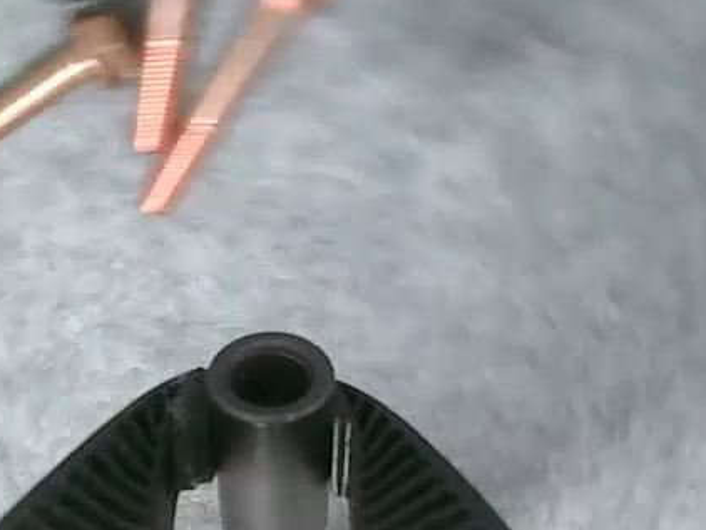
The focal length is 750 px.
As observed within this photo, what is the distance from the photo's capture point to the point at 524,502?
0.847ft

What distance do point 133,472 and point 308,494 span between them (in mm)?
35

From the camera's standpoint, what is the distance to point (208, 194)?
0.679 feet

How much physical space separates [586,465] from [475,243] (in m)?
0.091

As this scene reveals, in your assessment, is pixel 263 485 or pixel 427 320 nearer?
pixel 263 485

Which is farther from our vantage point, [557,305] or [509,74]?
[557,305]

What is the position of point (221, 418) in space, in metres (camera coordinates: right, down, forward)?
(-0.020, 0.024, 0.116)

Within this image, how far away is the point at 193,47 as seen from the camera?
0.621 ft

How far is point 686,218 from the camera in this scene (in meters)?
0.216

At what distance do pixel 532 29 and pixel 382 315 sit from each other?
89mm

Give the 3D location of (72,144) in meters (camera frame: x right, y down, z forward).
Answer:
(-0.075, -0.032, 0.199)

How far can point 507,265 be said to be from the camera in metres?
0.220

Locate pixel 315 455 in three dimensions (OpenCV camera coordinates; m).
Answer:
(-0.006, 0.031, 0.122)

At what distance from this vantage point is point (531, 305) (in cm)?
22.6

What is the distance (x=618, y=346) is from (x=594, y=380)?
1.3 centimetres

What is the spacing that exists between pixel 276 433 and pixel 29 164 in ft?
0.416

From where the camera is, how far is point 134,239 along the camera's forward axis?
0.695 feet

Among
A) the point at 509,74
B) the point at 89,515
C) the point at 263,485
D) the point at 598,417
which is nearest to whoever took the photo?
the point at 89,515

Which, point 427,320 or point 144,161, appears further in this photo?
point 427,320

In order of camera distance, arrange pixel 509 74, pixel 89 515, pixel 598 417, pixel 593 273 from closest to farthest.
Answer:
pixel 89 515 → pixel 509 74 → pixel 593 273 → pixel 598 417

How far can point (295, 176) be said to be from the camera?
0.675ft

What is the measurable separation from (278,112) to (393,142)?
0.104 feet

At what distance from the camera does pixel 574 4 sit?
7.46 inches
